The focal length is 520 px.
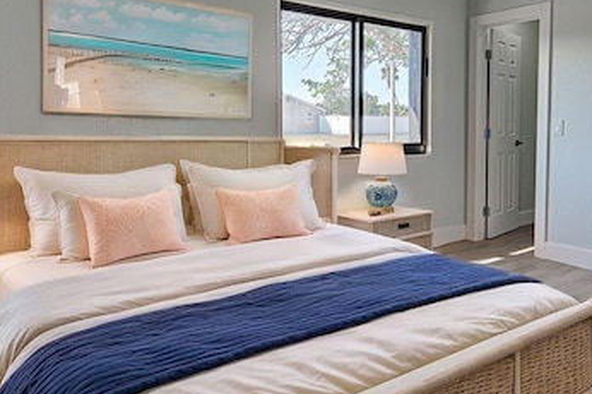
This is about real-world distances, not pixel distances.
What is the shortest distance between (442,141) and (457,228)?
0.92 metres

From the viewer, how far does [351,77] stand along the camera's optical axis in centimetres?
427

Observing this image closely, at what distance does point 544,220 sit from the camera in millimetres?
4408

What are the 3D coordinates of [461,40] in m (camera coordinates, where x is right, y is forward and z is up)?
(1.66, 4.88, 1.57)

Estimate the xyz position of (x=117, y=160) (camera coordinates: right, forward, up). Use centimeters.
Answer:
(-103, 321, 23)

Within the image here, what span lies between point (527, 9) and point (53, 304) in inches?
169

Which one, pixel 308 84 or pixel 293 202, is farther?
pixel 308 84

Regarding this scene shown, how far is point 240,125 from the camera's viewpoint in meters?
3.70

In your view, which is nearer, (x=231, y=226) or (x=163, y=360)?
(x=163, y=360)

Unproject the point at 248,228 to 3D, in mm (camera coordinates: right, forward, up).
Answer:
(-233, 2825, -160)

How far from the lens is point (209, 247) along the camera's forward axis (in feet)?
9.03

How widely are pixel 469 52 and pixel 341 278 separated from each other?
3650mm

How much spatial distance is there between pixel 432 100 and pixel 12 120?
10.9 ft

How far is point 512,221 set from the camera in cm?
558

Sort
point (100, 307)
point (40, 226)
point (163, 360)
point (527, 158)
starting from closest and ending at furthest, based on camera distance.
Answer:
point (163, 360)
point (100, 307)
point (40, 226)
point (527, 158)

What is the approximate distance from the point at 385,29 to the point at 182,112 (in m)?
2.04

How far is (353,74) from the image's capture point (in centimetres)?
427

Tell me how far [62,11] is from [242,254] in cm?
178

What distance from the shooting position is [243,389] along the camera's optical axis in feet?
4.42

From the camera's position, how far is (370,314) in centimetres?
174

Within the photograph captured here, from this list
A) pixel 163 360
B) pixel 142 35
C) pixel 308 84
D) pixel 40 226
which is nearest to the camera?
pixel 163 360

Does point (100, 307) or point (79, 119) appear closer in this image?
point (100, 307)

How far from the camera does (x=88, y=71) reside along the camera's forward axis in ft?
10.3
